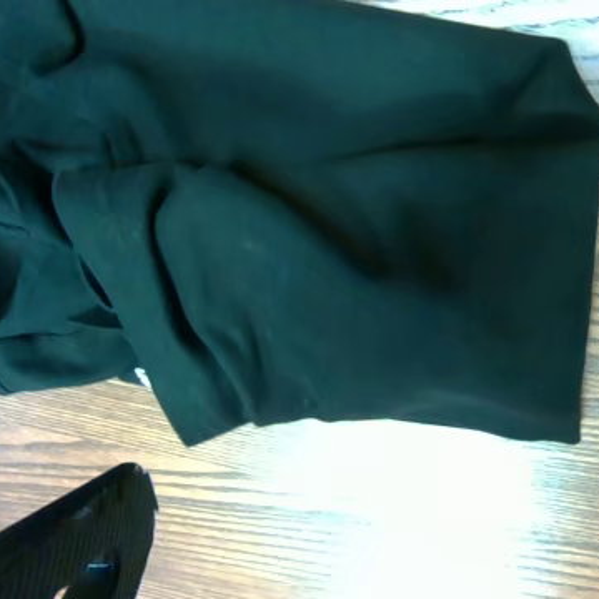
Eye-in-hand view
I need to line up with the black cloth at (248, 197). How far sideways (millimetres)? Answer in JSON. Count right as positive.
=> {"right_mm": -52}
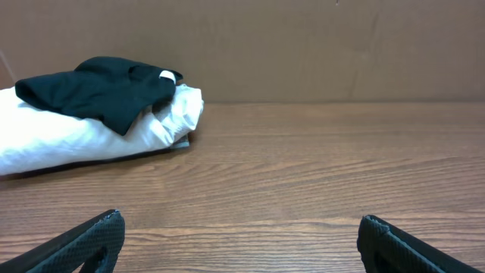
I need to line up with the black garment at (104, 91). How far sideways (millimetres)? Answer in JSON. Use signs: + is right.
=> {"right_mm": -218}
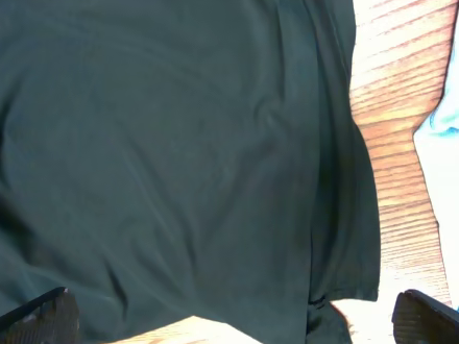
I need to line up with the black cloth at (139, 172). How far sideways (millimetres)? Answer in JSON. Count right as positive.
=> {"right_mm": -87}
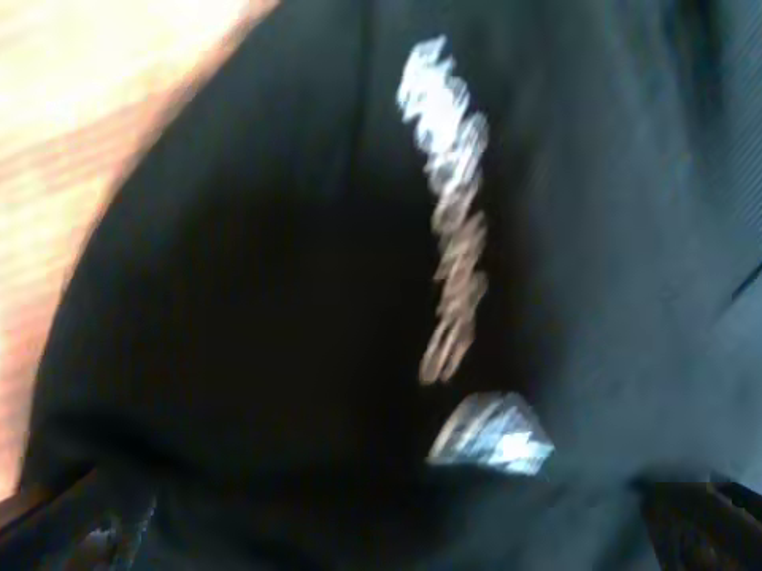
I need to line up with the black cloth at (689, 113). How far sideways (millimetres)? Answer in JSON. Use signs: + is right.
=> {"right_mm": 55}
